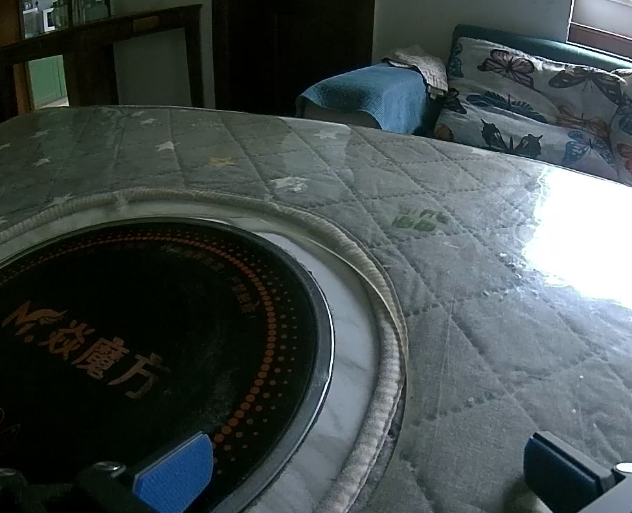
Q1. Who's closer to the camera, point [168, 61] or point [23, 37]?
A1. point [168, 61]

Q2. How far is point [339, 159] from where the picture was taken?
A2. 1.3 ft

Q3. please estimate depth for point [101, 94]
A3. 9.1 ft

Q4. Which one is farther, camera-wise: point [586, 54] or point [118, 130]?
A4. point [586, 54]

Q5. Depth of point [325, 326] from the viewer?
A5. 0.7 ft

